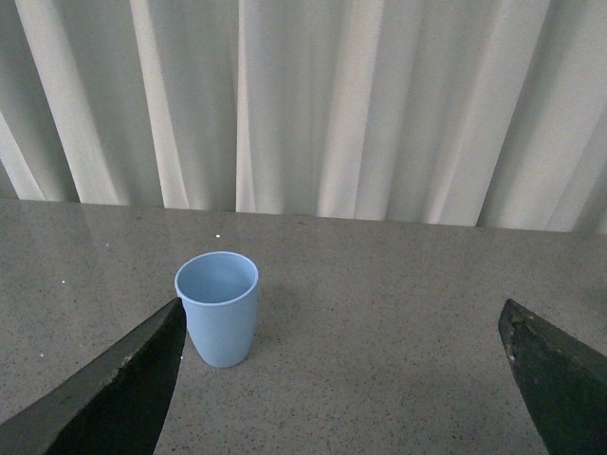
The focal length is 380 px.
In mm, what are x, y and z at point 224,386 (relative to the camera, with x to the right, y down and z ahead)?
(-79, 154, 378)

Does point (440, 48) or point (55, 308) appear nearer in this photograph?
point (55, 308)

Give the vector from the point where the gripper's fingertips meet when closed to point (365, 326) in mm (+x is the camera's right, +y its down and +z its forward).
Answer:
(66, 90, 349)

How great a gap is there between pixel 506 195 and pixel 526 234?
0.248ft

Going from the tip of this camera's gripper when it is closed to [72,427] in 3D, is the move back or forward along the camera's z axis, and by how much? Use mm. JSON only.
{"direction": "back", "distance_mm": 43}

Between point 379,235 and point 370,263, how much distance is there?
85mm

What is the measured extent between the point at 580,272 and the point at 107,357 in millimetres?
660

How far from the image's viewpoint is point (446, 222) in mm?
663

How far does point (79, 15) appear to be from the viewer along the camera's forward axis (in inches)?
20.46

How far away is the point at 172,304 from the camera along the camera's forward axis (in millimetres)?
94

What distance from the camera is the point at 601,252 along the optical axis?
60.1 centimetres

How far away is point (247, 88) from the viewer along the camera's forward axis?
1.760 ft

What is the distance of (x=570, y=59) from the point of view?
506 millimetres

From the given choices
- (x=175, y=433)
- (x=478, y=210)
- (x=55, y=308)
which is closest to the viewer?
(x=175, y=433)

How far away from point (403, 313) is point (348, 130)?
0.920ft

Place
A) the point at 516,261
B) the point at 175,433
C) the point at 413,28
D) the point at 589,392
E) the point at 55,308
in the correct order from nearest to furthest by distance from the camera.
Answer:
the point at 589,392, the point at 175,433, the point at 55,308, the point at 413,28, the point at 516,261

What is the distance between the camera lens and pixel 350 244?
0.607 m

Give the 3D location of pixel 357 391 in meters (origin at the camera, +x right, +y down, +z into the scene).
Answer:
(0.054, 0.158, 0.374)

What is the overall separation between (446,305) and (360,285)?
0.367 ft

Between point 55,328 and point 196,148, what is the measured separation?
32.9cm

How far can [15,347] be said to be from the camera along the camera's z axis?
41.3 cm

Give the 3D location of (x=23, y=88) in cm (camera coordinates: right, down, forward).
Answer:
(-44.2, -22.8, 59.3)

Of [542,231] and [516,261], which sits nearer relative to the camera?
[516,261]

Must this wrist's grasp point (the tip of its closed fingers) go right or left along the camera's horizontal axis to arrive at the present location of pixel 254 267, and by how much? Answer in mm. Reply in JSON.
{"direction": "left", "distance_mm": 56}

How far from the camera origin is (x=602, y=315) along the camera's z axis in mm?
479

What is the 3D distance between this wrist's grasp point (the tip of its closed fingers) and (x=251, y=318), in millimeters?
284

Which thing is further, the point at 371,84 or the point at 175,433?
the point at 371,84
